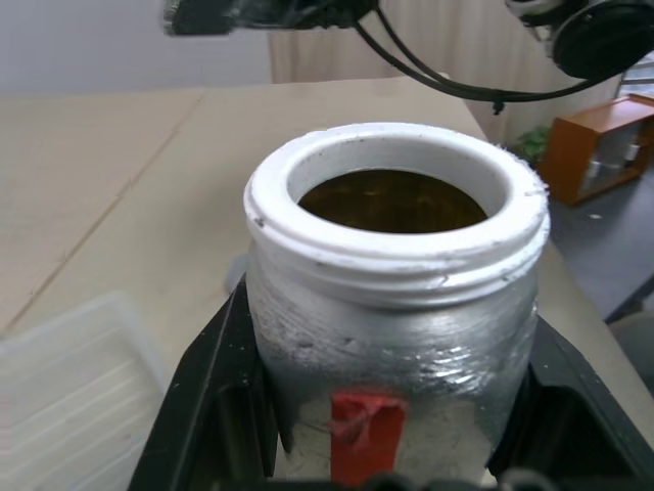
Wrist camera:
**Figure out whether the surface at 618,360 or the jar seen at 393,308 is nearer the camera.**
jar seen at 393,308

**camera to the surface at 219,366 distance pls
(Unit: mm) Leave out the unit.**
63

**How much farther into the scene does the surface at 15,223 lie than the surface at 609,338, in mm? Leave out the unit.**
148

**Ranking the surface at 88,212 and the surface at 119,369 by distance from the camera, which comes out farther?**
surface at 88,212

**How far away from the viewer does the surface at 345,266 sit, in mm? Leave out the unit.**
49

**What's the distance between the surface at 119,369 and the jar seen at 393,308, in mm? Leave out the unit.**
241

